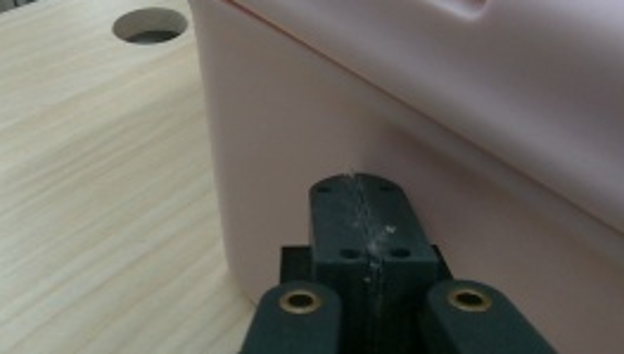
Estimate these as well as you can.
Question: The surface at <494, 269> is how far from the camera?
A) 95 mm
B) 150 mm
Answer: A

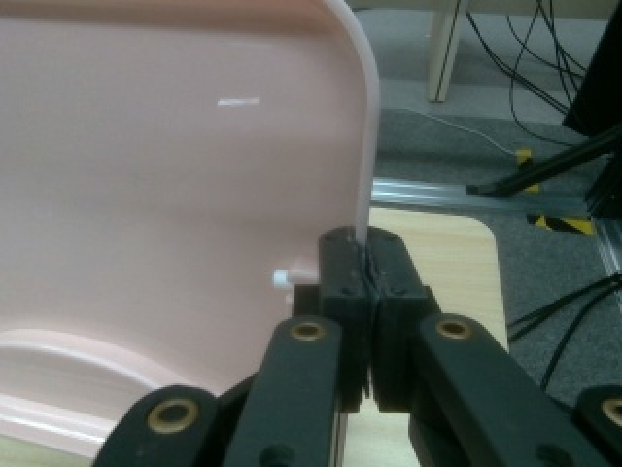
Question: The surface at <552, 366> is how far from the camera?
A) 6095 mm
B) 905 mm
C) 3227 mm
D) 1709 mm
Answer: B

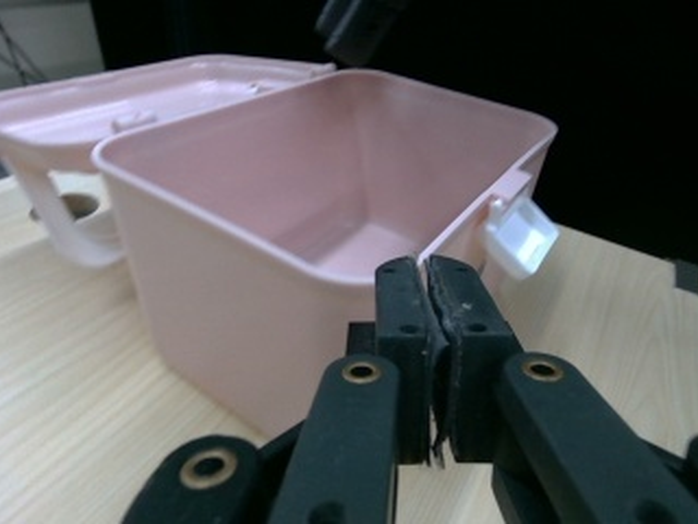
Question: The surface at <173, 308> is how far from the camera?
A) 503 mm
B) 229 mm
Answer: B

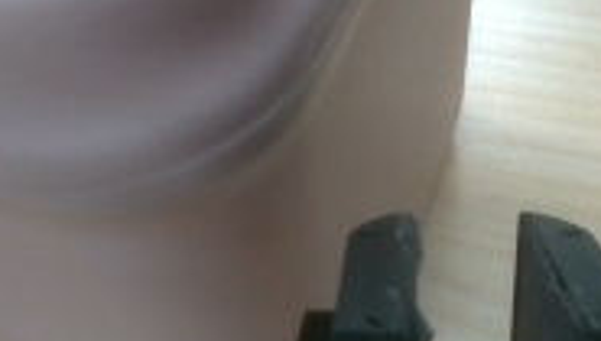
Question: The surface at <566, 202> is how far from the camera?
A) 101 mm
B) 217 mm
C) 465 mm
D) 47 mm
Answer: B

